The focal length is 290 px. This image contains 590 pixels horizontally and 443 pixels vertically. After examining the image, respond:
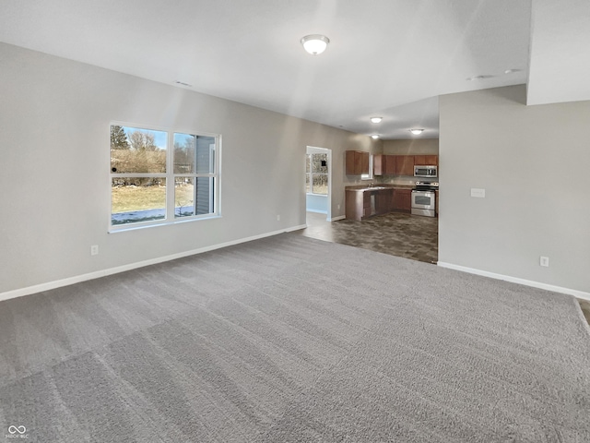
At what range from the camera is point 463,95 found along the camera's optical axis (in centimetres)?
430

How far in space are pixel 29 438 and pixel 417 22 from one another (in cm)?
384

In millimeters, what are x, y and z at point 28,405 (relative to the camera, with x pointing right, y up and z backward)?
(-1598, -1101, -1740)

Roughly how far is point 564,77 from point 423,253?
3.18m

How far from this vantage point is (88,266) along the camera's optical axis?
12.5 feet

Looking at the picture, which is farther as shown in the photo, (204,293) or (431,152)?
(431,152)

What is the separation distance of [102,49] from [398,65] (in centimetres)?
334

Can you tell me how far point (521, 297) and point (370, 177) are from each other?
25.0ft

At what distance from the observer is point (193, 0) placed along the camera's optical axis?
2229 mm

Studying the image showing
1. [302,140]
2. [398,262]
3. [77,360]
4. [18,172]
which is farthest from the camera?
[302,140]

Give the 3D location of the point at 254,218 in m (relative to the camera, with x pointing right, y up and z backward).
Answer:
(-0.83, 0.07, -6.04)

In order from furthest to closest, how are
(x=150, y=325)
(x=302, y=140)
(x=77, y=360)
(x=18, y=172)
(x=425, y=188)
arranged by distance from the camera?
1. (x=425, y=188)
2. (x=302, y=140)
3. (x=18, y=172)
4. (x=150, y=325)
5. (x=77, y=360)

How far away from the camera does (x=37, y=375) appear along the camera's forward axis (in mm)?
2008

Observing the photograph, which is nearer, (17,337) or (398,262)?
(17,337)

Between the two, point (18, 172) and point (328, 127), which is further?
point (328, 127)

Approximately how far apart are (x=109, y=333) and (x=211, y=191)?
323 centimetres

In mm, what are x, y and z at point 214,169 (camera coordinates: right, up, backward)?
(-1487, 960, -5359)

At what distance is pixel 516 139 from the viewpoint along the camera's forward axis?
386cm

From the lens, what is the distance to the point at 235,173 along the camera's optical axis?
555 centimetres

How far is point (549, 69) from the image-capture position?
2629 mm

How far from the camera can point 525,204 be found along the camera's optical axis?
3.87 m

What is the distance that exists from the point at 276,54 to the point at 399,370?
3.26 m

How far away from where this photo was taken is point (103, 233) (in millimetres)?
3922
